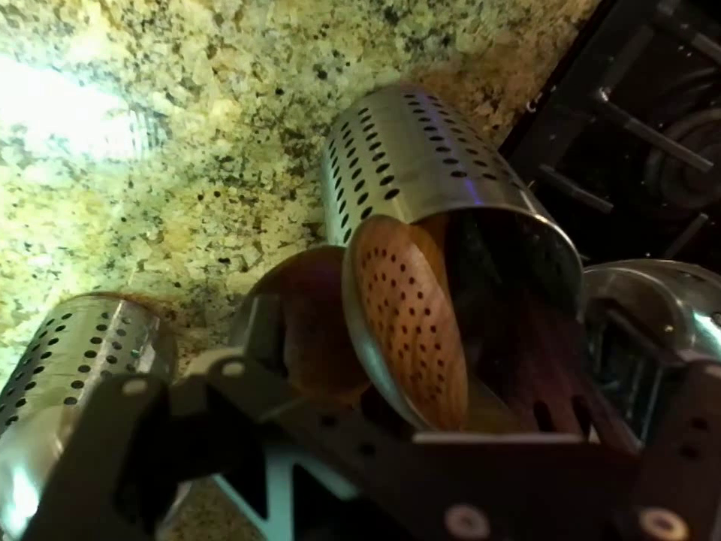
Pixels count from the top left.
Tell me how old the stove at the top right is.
Can't tell its age from the photo.

Need the camera-distance difference: the surface at (288,140) minus the surface at (378,466). (in mm)
324 millimeters

How far apart, point to point, are the surface at (388,34) and the wooden spoon at (407,328) (mm)?
243 millimeters

Tell me the distance between the surface at (288,140) and the surface at (452,131). (in mm)
138 millimeters

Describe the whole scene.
A perforated metal container with wooden utensils at its mouth is on a speckled stone countertop next to a black stove. Another perforated metal container is at the left, and a shiny metal object is at the right. Dark parts of a gripper cover the bottom of the view.

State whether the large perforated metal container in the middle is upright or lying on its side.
It is lying on its side.

